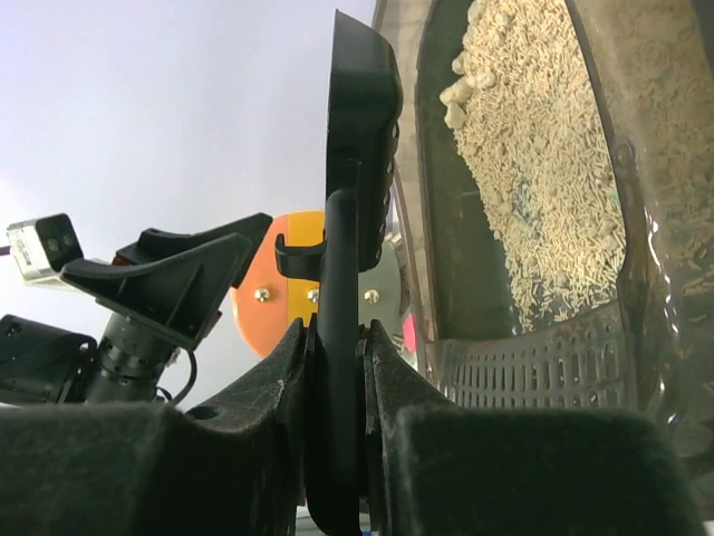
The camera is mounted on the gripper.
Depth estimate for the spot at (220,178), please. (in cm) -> Its depth is about 74.5 centimetres.
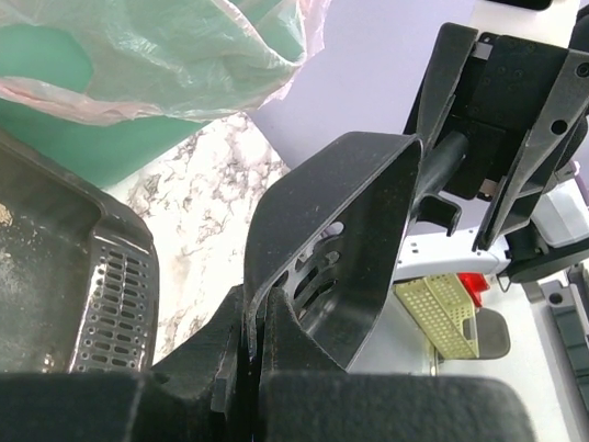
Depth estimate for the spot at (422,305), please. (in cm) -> Its depth is about 102.6 centimetres.
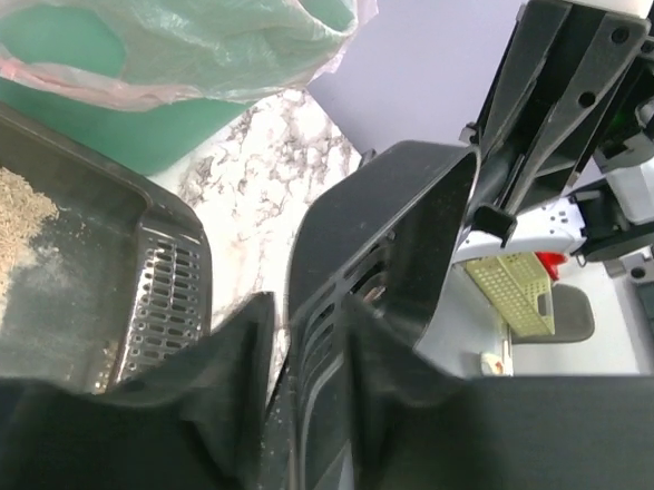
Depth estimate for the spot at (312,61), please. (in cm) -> Its depth is about 31.8 centimetres.
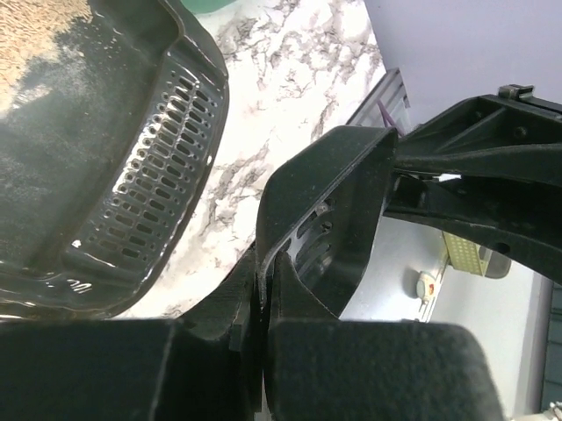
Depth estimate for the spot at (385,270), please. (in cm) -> Its depth is about 70.0 centimetres.
